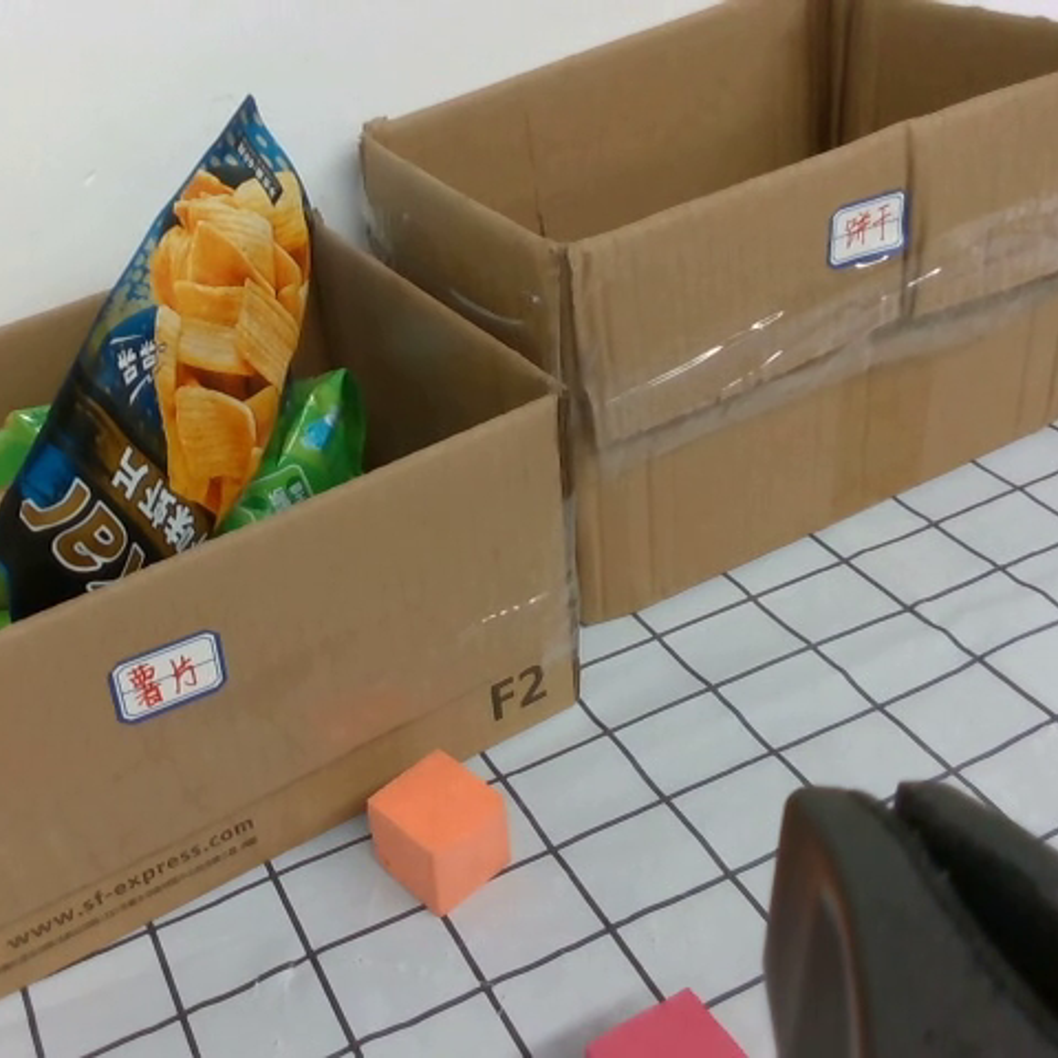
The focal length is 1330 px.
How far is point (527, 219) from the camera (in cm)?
65.1
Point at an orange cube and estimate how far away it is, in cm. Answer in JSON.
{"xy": [437, 821], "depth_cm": 47.0}
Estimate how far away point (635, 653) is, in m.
0.571
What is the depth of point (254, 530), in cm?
42.7
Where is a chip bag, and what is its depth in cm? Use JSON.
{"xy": [157, 428], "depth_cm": 45.7}
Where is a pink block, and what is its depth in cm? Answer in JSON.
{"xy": [662, 1023], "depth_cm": 39.5}
